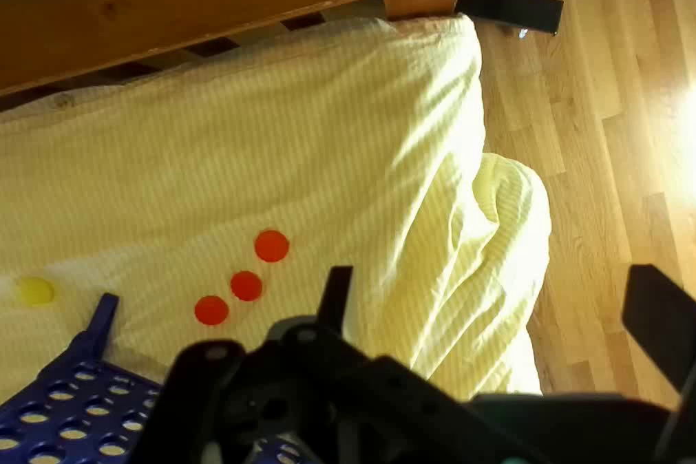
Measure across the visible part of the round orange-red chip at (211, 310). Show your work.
Physical span ≈ 3.5 cm
Edges: (194, 310), (228, 310)
Span in pixels = 228 - 194 = 34 px
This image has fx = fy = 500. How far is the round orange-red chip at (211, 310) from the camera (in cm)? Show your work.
Distance = focal length * physical span / span in pixels = 500 * 3.5 / 34 = 51.5 cm
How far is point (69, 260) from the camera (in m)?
0.511
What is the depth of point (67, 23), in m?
0.378
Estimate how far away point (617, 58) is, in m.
1.244
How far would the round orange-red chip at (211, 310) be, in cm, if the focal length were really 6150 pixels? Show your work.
Distance = focal length * physical span / span in pixels = 6150 * 3.5 / 34 = 633.1 cm
